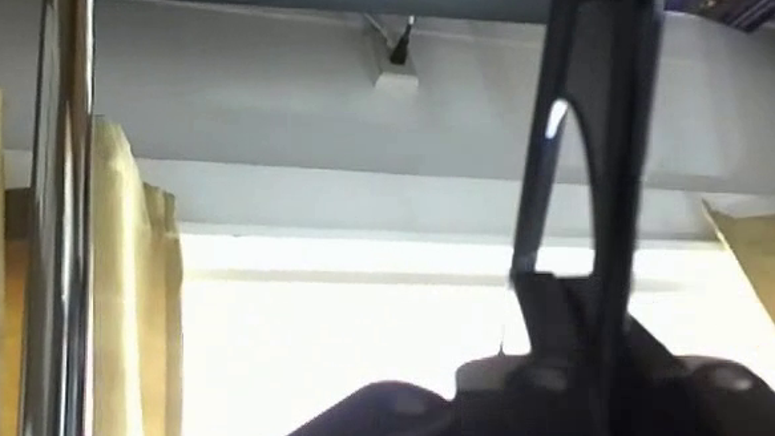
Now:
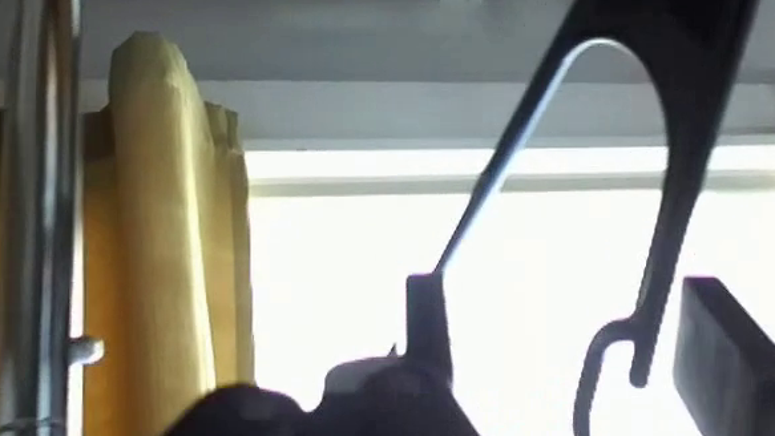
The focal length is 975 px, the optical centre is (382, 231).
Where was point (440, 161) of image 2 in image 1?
[372, 254]
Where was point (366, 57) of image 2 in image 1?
[301, 141]
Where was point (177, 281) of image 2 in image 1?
[112, 370]
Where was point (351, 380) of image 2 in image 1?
on the gripper
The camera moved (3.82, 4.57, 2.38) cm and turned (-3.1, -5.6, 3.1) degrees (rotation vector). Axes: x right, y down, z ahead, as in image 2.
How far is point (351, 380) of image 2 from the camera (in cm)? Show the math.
Match in image 1: it moves with the camera, so can't triangulate
Depth by eye ≈ 12.8 cm
